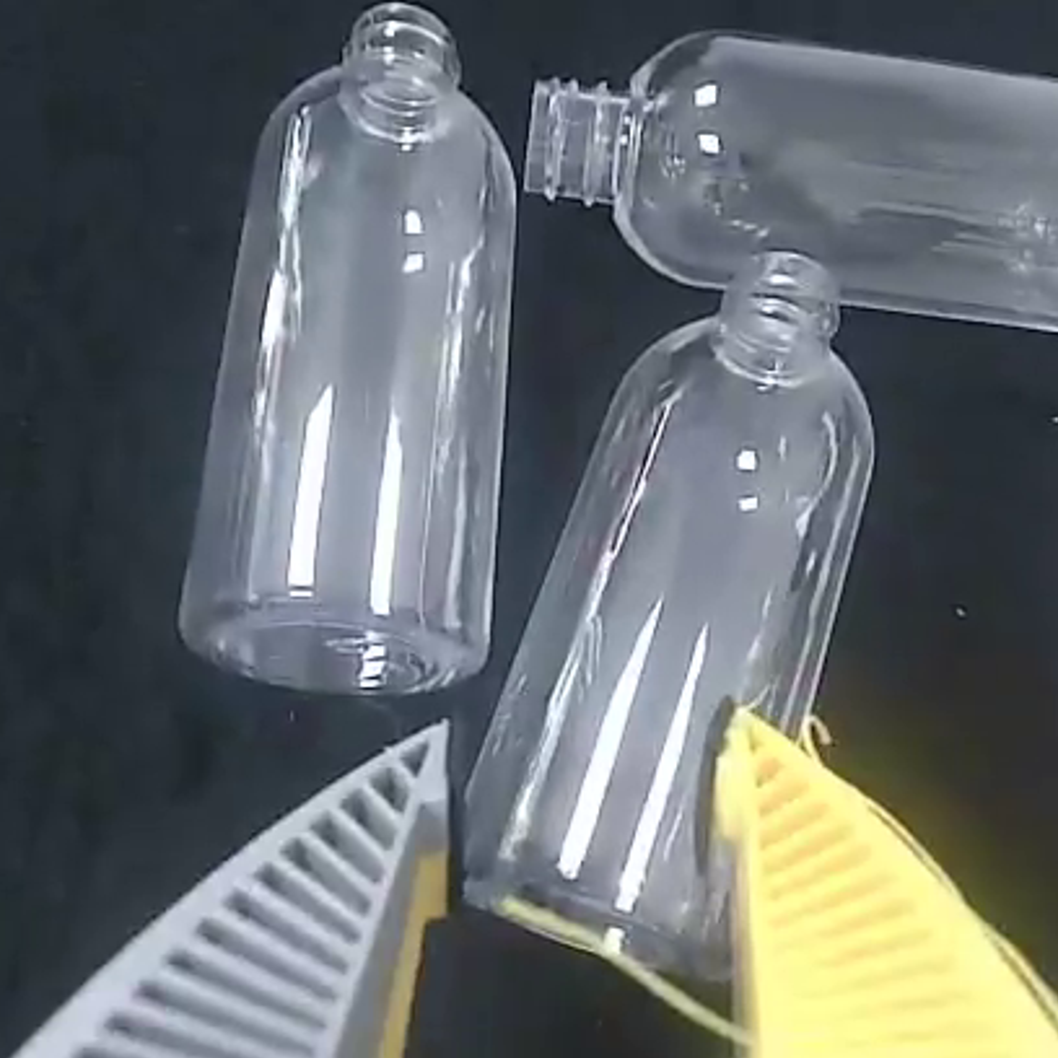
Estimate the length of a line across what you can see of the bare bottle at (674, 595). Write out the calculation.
Real size ≈ 4.3 cm
Edges: (553, 558), (826, 643)
Apparent size = √((826 − 553)² + (643 − 558)²) = 286 px
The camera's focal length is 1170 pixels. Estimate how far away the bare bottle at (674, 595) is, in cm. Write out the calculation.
Depth = focal length × real size ÷ apparent size = 1170 × 4.3 ÷ 286 = 17.6 cm
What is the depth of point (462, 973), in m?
0.171
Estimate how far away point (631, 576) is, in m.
0.169
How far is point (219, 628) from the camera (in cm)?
15.6
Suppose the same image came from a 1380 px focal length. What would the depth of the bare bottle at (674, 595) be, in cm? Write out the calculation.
Depth = focal length × real size ÷ apparent size = 1380 × 4.3 ÷ 286 = 20.7 cm
